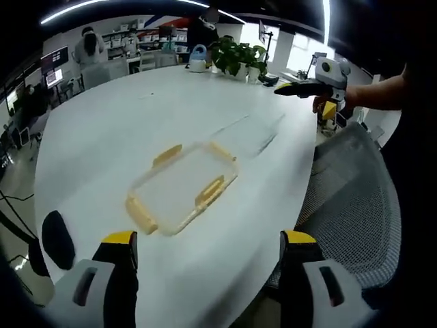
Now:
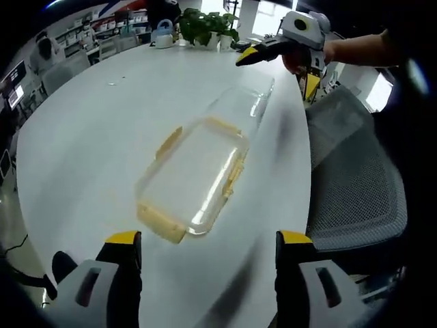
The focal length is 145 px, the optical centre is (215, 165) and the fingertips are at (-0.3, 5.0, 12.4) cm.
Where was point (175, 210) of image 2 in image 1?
[155, 209]
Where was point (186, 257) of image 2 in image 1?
[153, 249]
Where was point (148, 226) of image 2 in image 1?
[130, 215]
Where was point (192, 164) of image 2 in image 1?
[181, 177]
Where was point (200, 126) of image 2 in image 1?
[199, 149]
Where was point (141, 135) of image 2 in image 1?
[149, 145]
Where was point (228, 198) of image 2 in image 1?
[203, 211]
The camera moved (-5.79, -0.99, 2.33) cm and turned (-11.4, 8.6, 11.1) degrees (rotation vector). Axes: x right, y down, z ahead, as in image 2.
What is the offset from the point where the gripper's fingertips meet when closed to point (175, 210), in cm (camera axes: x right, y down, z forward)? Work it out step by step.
Same point in image 1: (155, 209)
Lens distortion: too large to triangulate
Depth ≈ 16.6 cm
Right of the camera ≈ -4.9 cm
Down from the camera ≈ 5.5 cm
From the fingertips = (right, down, depth) - fingertips = (-4.9, 5.5, 16.6) - (-0.3, 5.0, 12.4) = (-4.6, 0.5, 4.2) cm
Between the fingers? no
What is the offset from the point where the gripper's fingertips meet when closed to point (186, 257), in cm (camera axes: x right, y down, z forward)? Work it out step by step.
Same point in image 1: (153, 249)
Lens distortion: too large to triangulate
Depth ≈ 13.7 cm
Right of the camera ≈ -3.3 cm
Down from the camera ≈ 10.4 cm
From the fingertips = (right, down, depth) - fingertips = (-3.3, 10.4, 13.7) - (-0.3, 5.0, 12.4) = (-3.0, 5.4, 1.3) cm
Between the fingers? no
